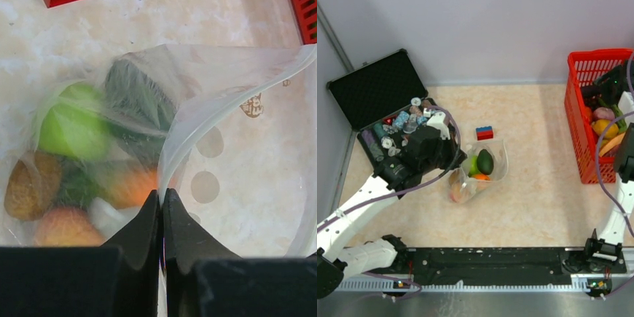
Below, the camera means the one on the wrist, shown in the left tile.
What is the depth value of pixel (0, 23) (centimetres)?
About 31.9 centimetres from the camera.
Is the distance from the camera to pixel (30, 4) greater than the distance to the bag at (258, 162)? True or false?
False
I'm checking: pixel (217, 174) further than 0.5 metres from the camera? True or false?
False
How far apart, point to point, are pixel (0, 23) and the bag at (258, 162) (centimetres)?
Estimated: 35.9 centimetres.
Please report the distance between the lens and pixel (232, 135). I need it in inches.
Somewhere near 16.9 inches.
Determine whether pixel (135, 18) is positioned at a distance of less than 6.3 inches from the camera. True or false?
False
